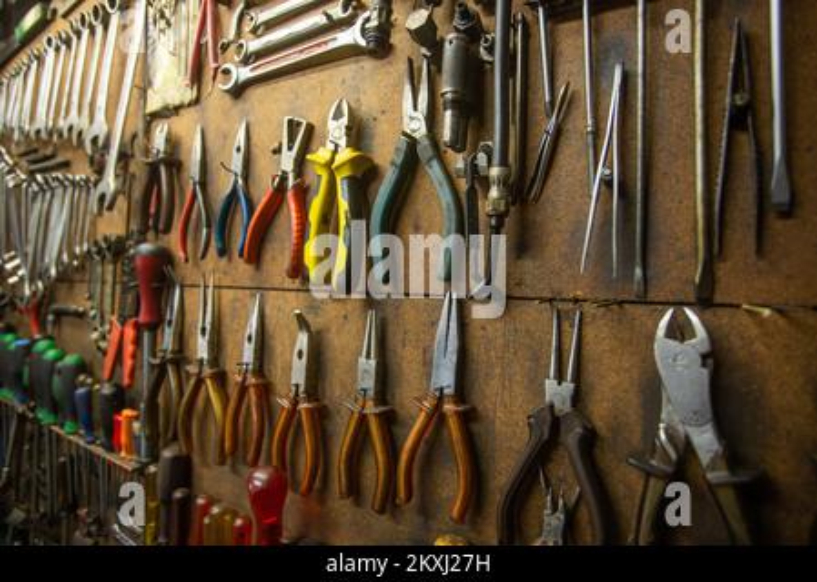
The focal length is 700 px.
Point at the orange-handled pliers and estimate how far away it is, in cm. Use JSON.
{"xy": [299, 408], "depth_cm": 71.3}
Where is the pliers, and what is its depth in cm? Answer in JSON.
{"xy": [686, 428], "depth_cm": 51.1}
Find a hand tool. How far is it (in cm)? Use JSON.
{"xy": [736, 124], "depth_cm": 51.3}
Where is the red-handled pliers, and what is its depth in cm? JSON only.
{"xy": [277, 195], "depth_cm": 76.1}
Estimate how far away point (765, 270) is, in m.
0.503
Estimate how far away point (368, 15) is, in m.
0.683
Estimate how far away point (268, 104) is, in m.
0.804
